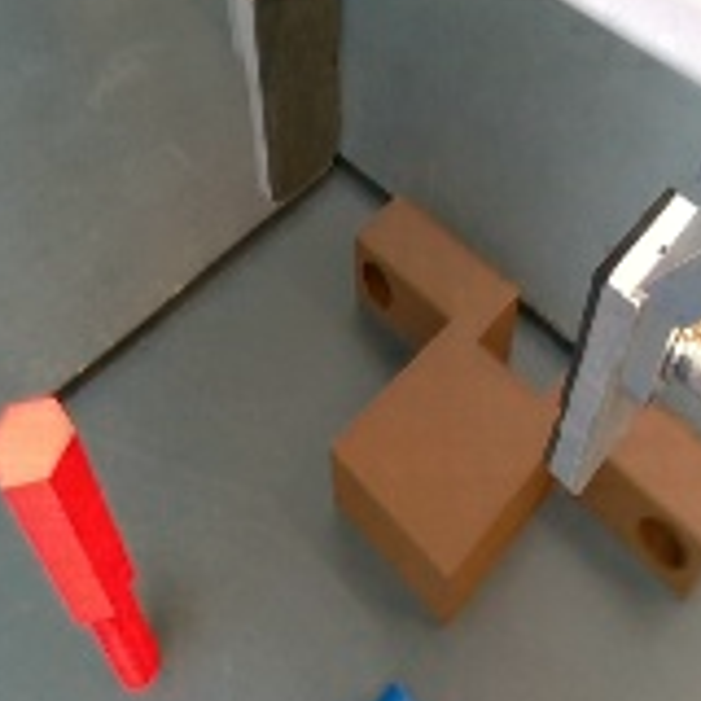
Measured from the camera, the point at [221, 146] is 353 mm away.
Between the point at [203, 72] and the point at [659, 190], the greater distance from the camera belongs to the point at [203, 72].
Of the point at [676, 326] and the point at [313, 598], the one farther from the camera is the point at [313, 598].
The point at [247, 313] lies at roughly 338 mm from the camera.
